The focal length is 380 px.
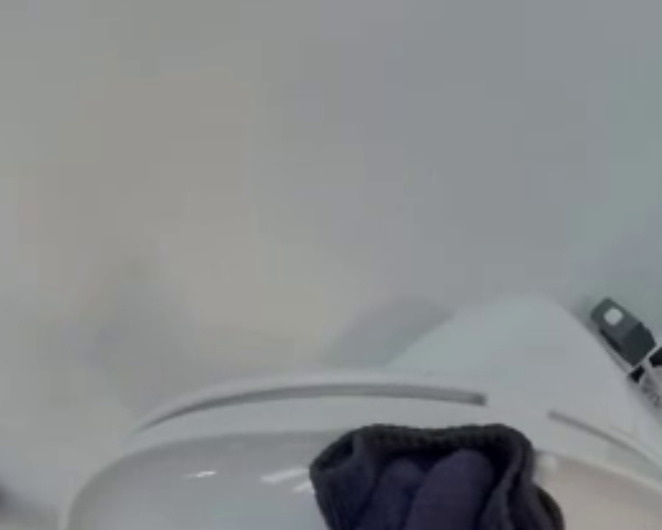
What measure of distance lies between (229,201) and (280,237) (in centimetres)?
6.1

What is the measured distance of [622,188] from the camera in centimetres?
42.8

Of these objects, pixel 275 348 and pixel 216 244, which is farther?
pixel 275 348

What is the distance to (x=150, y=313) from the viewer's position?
0.429 meters

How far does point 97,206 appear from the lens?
1.233 feet

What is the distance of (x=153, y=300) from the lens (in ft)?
1.392

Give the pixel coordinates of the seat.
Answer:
[351, 424]

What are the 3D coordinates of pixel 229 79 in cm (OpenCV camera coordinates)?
(-8.9, -16.3, 35.0)

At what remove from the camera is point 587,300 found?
500mm

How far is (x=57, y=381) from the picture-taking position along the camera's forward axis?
17.48 inches

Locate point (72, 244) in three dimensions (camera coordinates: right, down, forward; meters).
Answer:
(-0.262, -0.036, 0.385)

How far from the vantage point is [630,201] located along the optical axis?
43.7cm

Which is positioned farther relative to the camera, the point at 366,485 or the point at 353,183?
the point at 353,183

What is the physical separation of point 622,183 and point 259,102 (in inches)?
16.74

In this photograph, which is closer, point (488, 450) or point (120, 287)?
point (488, 450)

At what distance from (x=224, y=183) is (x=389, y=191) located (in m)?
0.160

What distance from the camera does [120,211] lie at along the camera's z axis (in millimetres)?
382

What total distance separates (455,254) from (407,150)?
13.4cm
